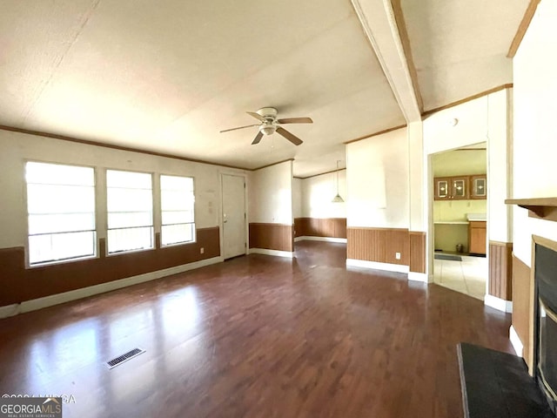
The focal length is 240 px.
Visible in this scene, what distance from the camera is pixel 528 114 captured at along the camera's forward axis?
1984 mm

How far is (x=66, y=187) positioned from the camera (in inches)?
145

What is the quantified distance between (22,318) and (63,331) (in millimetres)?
882

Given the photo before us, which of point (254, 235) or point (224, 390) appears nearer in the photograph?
point (224, 390)

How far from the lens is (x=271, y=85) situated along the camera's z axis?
2.74 meters

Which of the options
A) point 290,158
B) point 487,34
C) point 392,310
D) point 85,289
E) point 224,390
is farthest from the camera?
point 290,158

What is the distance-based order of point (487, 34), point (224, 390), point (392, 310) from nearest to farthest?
point (224, 390), point (487, 34), point (392, 310)

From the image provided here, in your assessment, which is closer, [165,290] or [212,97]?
[212,97]

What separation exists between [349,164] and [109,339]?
508cm

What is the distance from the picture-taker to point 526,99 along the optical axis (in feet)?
6.63

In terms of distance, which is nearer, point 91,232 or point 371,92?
point 371,92

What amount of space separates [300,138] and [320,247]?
167 inches

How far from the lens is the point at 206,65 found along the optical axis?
228cm

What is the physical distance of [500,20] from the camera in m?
2.03

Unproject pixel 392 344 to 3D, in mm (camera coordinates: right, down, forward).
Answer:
(1111, 1314, 2352)

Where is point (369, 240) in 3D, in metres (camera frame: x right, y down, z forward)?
(1.96, 0.68, 5.21)

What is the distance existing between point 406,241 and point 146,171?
5202 millimetres

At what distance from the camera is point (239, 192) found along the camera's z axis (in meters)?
6.84

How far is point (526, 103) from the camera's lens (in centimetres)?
204

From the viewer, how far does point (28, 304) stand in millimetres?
3271

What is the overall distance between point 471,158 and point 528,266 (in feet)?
17.0

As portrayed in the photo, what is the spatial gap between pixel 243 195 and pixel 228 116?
3.72 meters

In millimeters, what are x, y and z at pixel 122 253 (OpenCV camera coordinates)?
(-2754, 790, 4270)
